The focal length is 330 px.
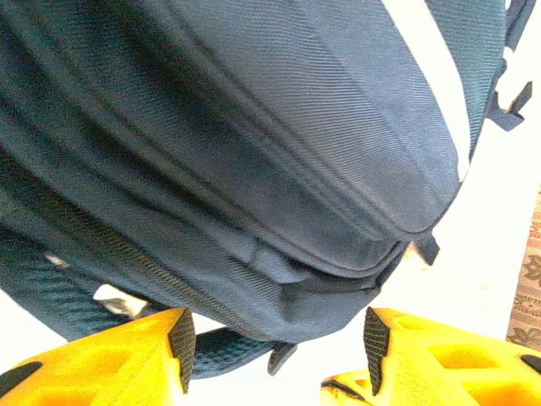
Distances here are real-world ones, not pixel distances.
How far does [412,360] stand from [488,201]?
0.475m

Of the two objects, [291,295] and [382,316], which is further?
[291,295]

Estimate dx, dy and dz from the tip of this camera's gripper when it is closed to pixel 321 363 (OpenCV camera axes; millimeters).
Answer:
(41, 109, 200)

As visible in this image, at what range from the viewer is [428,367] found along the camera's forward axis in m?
0.061

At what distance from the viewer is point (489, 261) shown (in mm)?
483

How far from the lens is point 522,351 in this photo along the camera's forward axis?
0.066 meters

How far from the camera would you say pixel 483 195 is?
0.441 meters

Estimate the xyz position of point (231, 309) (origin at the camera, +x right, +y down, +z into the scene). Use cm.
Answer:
(-1.6, 4.1, 12.8)

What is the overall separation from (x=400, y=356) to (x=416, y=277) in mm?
331

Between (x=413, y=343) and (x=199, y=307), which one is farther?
(x=199, y=307)

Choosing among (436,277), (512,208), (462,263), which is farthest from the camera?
(512,208)

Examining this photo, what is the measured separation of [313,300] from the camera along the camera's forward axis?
0.485 feet

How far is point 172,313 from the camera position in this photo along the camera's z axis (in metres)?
0.085

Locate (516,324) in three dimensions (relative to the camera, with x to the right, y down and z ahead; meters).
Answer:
(0.461, 0.229, 0.617)

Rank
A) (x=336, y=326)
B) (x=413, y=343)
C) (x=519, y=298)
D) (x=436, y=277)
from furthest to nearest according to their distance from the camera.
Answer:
1. (x=519, y=298)
2. (x=436, y=277)
3. (x=336, y=326)
4. (x=413, y=343)

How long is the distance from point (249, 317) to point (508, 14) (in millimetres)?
500

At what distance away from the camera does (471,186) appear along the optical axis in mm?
417

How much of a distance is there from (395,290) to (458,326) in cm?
18.2

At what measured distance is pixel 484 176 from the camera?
17.19 inches

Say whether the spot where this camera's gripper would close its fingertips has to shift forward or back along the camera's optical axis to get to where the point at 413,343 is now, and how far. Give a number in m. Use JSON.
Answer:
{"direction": "back", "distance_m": 0.025}

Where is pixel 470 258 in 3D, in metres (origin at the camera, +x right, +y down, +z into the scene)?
(0.268, 0.074, 0.444)

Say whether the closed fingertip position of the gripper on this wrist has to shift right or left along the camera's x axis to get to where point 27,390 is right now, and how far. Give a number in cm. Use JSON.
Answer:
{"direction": "left", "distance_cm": 4.4}

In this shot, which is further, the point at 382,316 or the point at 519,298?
the point at 519,298

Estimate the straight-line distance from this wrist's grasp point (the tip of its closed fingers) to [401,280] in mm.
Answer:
295

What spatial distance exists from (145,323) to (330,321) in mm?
99

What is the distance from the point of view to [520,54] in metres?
0.450

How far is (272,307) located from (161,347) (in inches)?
2.74
